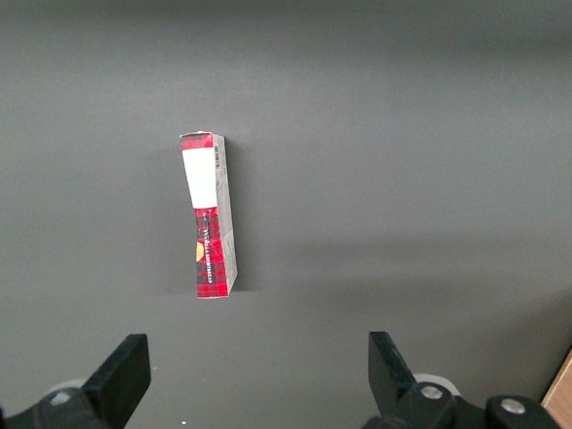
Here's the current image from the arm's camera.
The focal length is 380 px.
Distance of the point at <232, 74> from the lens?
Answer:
approximately 50.2 centimeters
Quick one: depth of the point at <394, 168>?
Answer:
approximately 52.5 centimeters
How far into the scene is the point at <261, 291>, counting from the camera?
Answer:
approximately 55.7 centimeters
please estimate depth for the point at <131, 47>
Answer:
approximately 49.4 centimeters
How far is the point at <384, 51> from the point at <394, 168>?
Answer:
approximately 15.5 centimeters
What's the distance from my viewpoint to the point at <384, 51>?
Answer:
approximately 49.7 centimeters
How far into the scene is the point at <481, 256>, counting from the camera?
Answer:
approximately 54.9 centimeters
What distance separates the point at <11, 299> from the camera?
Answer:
approximately 55.5 centimeters
